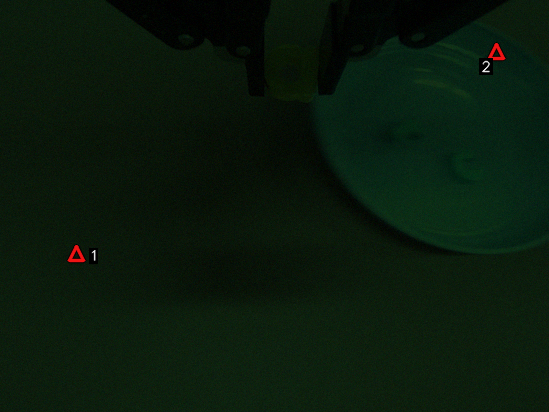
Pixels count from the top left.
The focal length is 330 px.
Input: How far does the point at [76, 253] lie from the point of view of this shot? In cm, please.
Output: roughly 19.8 centimeters
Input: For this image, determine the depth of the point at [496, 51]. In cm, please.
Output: roughly 26.6 centimeters
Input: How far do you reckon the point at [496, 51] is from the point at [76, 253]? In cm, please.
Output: roughly 34.2 centimeters
